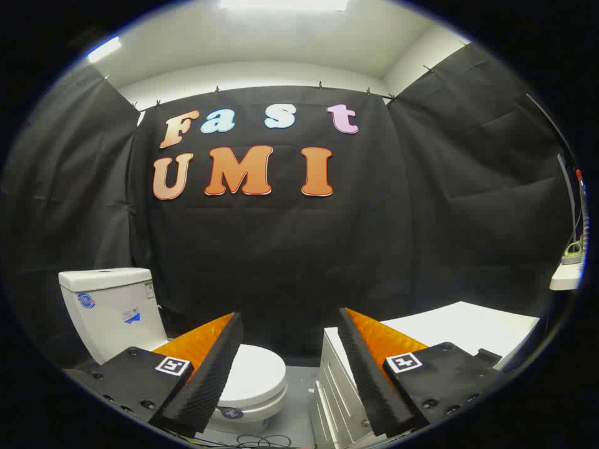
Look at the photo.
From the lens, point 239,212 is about 120.1 centimetres away.
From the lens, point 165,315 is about 117.6 centimetres away.
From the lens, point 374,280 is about 115.8 centimetres away.
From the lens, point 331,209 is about 119.6 centimetres away.
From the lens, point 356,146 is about 122.8 centimetres away.
